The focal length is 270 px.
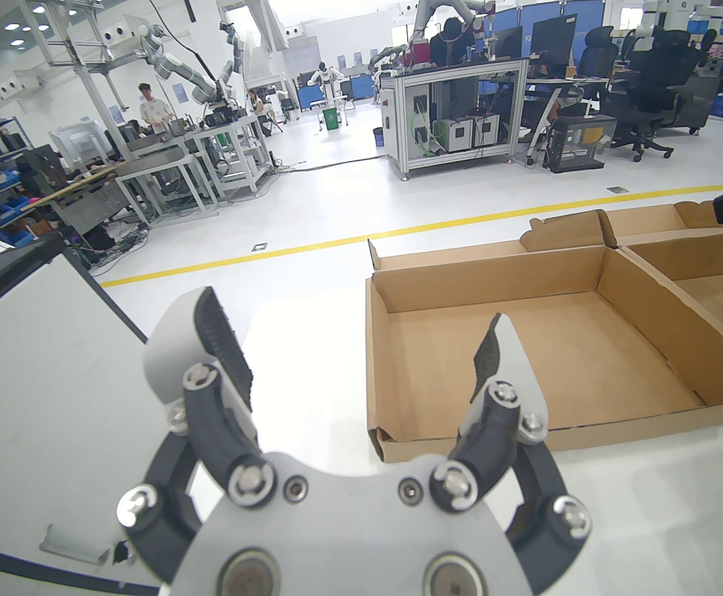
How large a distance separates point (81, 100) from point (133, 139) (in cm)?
125.5

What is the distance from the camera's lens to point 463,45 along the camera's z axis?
2462mm

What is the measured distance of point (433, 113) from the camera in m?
2.805

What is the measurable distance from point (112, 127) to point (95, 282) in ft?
13.214

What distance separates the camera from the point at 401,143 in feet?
9.056

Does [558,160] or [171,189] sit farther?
[171,189]

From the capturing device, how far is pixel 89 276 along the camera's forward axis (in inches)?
16.88

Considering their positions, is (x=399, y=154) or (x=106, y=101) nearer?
(x=399, y=154)

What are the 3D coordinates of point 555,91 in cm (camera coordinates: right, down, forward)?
(192.4, -199.7, 236.6)

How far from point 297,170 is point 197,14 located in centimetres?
322.7

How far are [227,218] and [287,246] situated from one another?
121.6 centimetres

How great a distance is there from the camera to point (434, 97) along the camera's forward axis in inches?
106.95

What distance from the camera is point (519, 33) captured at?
2.488 meters

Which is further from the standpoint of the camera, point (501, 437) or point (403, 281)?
point (403, 281)

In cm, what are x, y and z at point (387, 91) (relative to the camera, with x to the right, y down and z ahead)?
(36.5, -216.6, 270.0)

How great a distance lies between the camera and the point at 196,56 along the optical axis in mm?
2883

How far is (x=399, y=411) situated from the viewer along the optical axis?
0.276 meters
